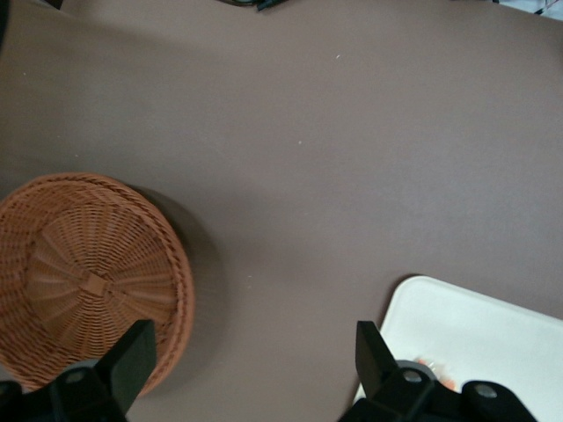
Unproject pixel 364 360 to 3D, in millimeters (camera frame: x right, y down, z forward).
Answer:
(31, 55, 130)

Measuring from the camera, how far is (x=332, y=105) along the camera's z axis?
16.42 inches

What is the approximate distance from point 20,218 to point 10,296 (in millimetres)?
111

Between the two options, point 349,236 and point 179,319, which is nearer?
point 179,319

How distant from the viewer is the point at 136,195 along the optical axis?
0.39 meters

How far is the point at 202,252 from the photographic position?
0.45 metres

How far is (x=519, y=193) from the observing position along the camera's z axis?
40.3cm

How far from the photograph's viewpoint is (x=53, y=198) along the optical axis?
424 mm

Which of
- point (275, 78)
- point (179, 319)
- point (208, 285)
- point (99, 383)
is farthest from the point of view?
point (208, 285)

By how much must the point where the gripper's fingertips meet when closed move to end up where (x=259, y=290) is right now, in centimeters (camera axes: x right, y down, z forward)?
(-2.0, 4.5, 28.1)

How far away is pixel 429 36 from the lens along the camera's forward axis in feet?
1.31

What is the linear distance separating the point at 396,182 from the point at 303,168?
0.11 meters

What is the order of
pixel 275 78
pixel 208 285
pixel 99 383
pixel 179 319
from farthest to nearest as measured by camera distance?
1. pixel 208 285
2. pixel 275 78
3. pixel 179 319
4. pixel 99 383

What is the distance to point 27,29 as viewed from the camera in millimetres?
449

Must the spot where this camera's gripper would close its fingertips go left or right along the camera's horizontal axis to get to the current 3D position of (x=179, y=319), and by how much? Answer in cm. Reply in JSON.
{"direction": "left", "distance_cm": 10.9}

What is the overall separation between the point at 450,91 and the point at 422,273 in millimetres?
222

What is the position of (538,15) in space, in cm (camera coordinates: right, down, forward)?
(28.9, -22.7, 38.7)

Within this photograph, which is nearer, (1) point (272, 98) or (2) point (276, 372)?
(1) point (272, 98)

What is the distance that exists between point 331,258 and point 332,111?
7.22 inches

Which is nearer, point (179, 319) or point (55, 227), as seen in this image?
point (179, 319)

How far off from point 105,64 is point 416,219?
44.5cm

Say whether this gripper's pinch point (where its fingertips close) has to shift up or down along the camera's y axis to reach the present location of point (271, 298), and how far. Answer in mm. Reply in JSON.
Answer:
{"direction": "down", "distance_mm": 55}

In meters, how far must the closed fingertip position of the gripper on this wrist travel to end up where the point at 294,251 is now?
0.27

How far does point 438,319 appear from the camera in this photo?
0.42m

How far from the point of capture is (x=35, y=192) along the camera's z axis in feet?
1.35

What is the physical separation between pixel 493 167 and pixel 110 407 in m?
0.45

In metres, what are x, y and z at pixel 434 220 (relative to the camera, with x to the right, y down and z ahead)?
(0.184, 0.006, 0.416)
